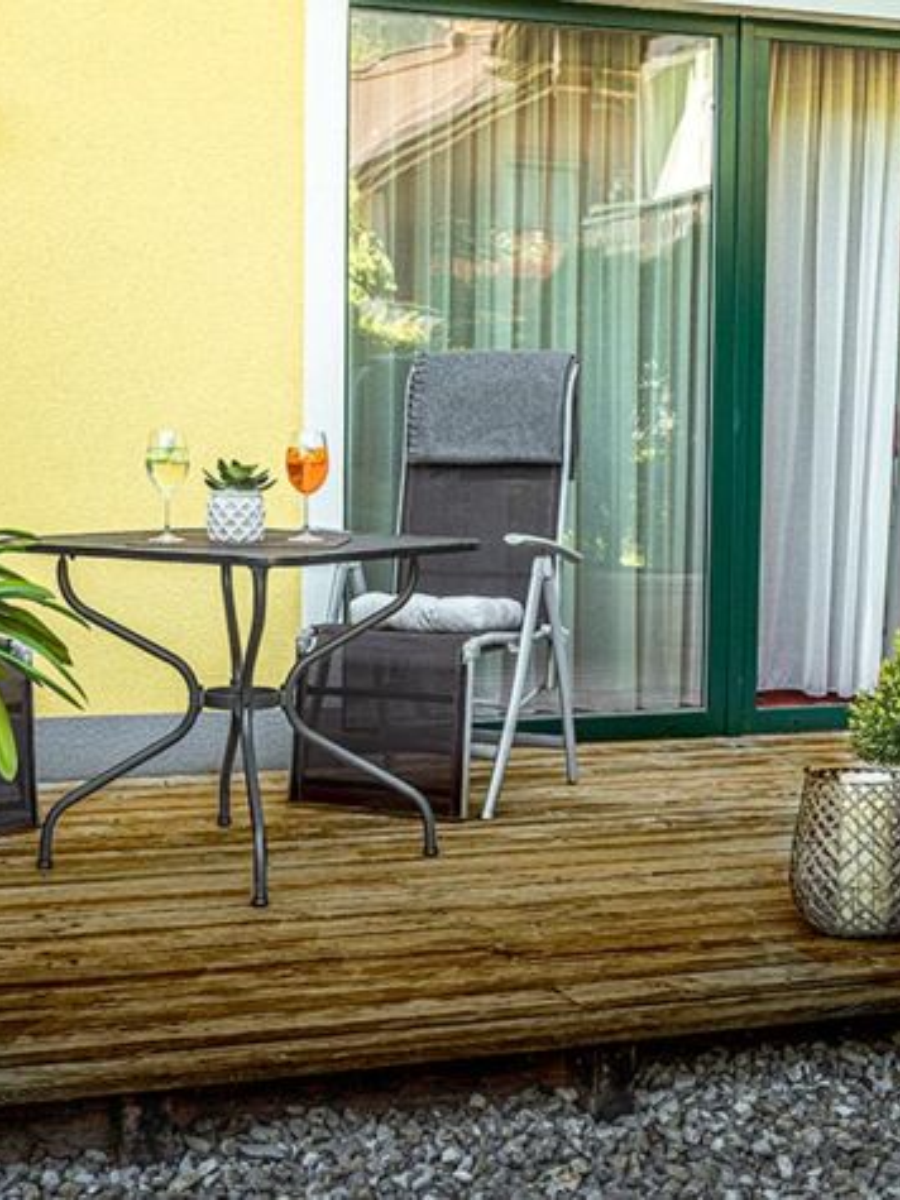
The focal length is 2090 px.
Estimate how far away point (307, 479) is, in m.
4.46
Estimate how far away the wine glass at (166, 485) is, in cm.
430.9
